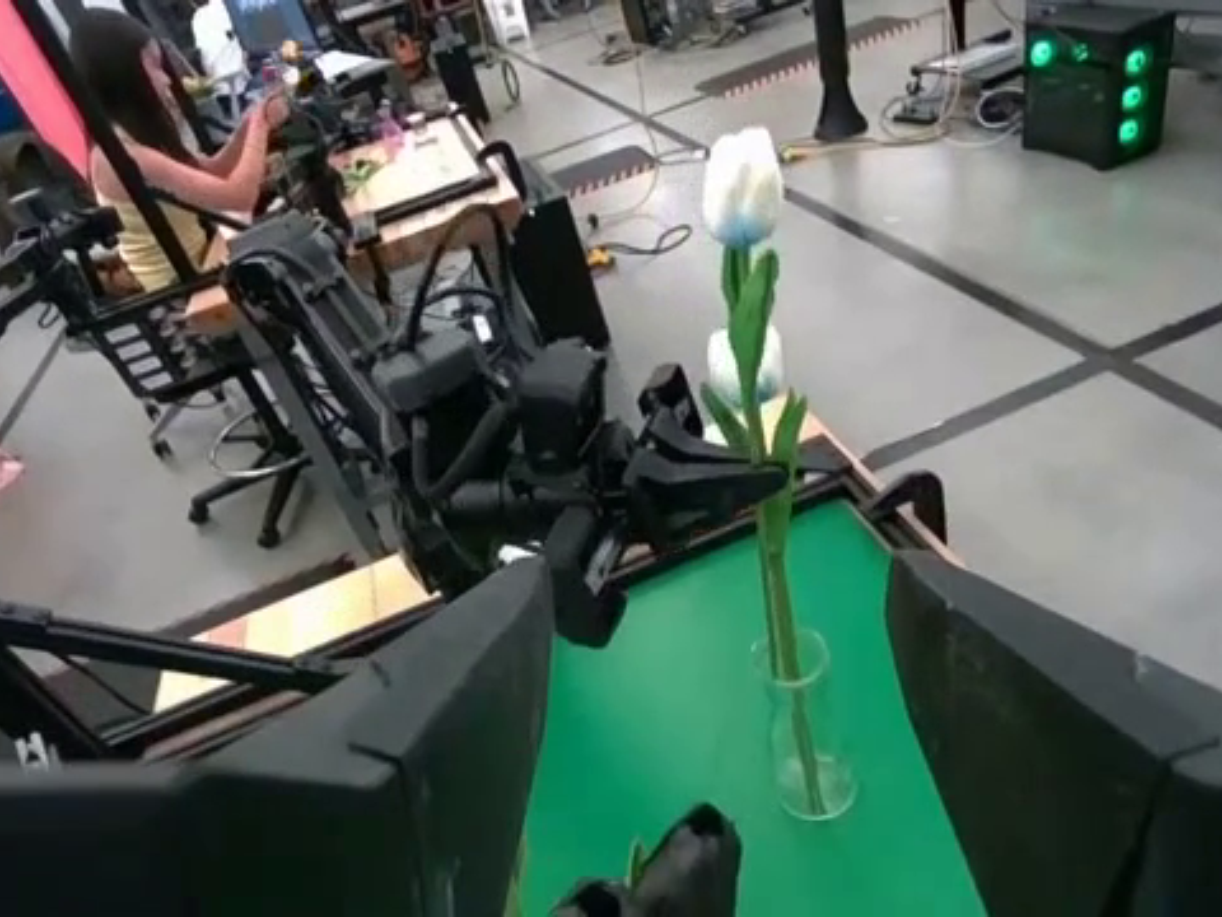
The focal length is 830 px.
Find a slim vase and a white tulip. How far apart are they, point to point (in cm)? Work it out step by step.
Slim vase: pixel (813, 778), depth ≈ 54.6 cm
White tulip: pixel (744, 169), depth ≈ 34.6 cm
Difference across the image ≈ 34.3 cm
Depth difference = 54.6 − 34.6 = 20.0 cm
Distance = √(difference across the image² + depth difference²) = √(34.3² + 20.0²) = 39.7 cm
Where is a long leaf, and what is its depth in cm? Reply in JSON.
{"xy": [734, 421], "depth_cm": 47.6}
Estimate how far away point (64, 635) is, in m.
0.647
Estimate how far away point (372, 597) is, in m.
0.863
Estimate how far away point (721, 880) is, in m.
0.254
